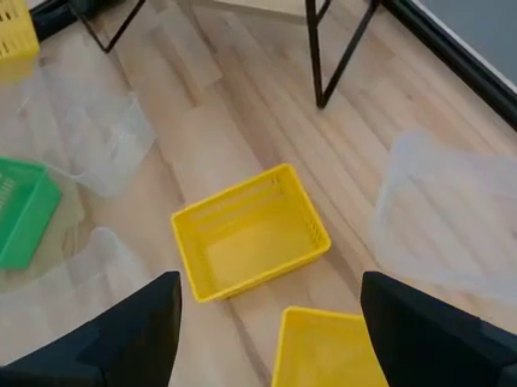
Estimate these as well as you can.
### Check whether the yellow basket at <249, 233> sits less than 20 cm away from the jaw tips. (Y/N)
N

